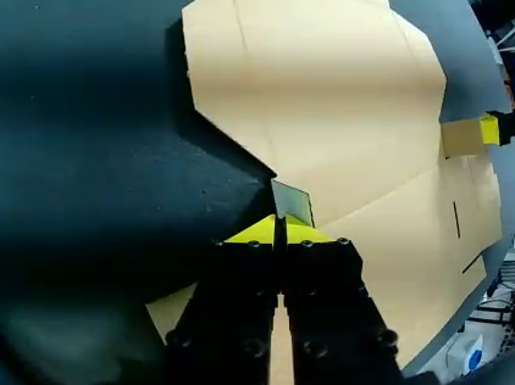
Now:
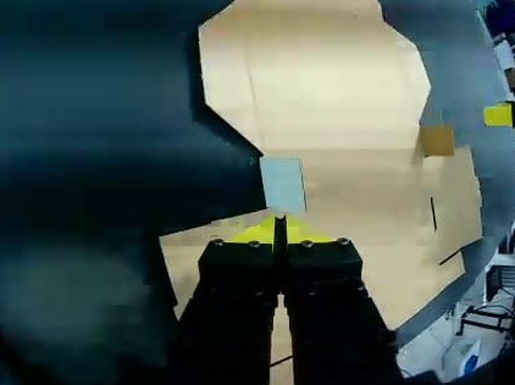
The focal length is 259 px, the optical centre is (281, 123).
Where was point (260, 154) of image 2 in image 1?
[264, 167]
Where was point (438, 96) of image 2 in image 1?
[453, 92]
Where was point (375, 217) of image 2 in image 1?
[399, 231]
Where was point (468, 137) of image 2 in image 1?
hidden
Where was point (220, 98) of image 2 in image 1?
[210, 97]
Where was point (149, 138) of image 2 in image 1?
[121, 153]
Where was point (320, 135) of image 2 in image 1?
[335, 140]
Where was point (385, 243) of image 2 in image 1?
[410, 258]
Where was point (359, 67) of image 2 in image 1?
[372, 58]
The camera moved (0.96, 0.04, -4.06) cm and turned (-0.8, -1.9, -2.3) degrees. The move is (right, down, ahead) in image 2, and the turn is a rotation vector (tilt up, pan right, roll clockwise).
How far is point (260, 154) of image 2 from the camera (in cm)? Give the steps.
In image 1: (264, 167)
Lens distortion: small
Without the rotation = (264, 167) rotated by (0.8, 1.9, 2.3) degrees = (271, 163)
Shift in x = 271 − 260 = 11 px
Pixels from centre = 271 − 281 = -10 px
Depth = (focal length × move right − pixels from centre × move ahead) / shift = (259 × 0.96 − (-10) × (-4.06)) / 11 = (248.64 − 40.6) / 11 = 208.04 / 11 = 18.9 cm
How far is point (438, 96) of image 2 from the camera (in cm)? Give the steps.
In image 1: (453, 92)
Lens distortion: too large to triangulate
Depth ≈ 30.0 cm
